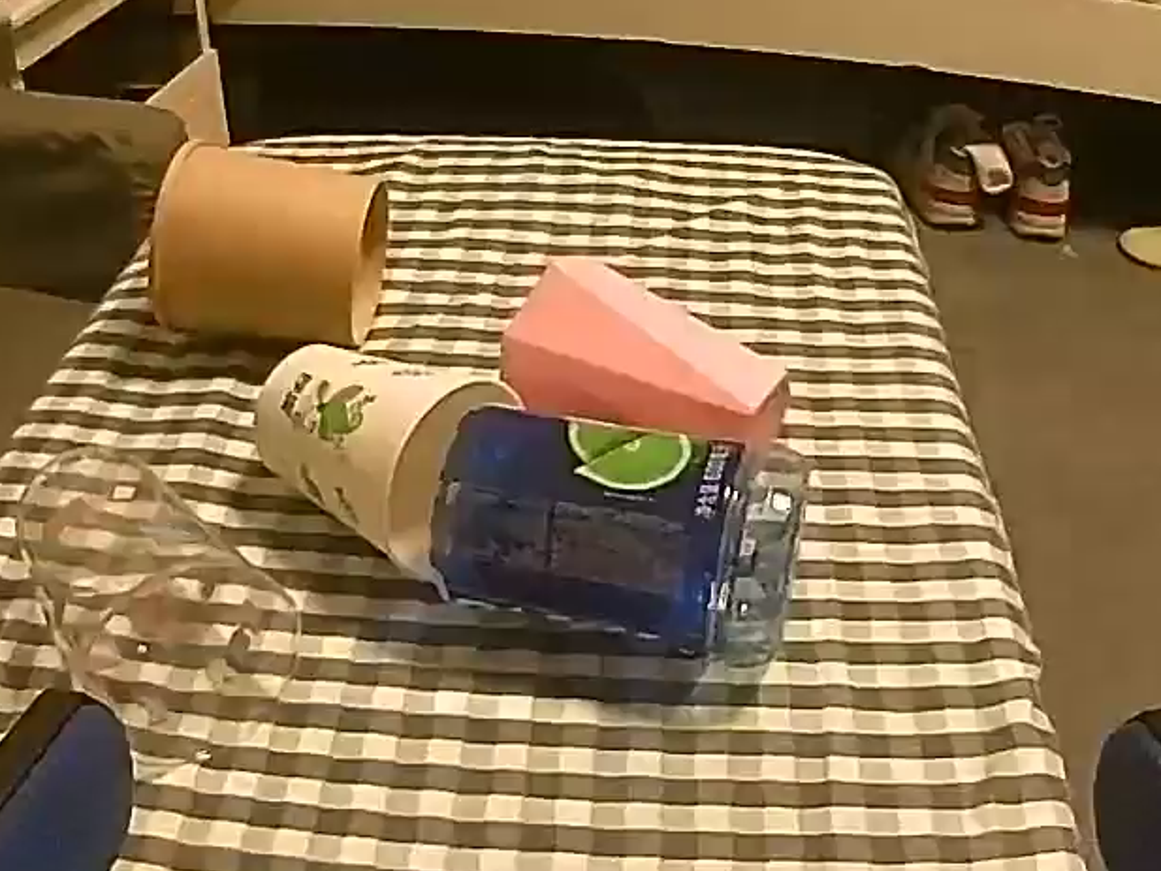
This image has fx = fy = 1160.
Input: After trading the spots of the blue bottle @ (667, 538) and the cluttered white nightstand @ (153, 46), which way would the blue bottle @ (667, 538) have moved in the picture, left or right?
Output: Left
Input: Comparing closeness to the camera, which of these claims is a mistake: the cluttered white nightstand @ (153, 46) is nearer or the blue bottle @ (667, 538) is nearer?
Output: The cluttered white nightstand is nearer
Input: Suppose the camera were aimed squarely at the brown paper cup @ (258, 251). Which way, right or left, should it pan to center the blue bottle @ (667, 538)?
Output: Right
Input: A robot must accept the correct claim about distance to the camera. Which does it accept: the cluttered white nightstand @ (153, 46) is nearer or the blue bottle @ (667, 538) is nearer?
Output: The blue bottle is nearer
Input: Which side of centre would the cluttered white nightstand @ (153, 46) appear on in a copy of this photo wrongly mirrored left-to-right once, right or left?
Output: Right
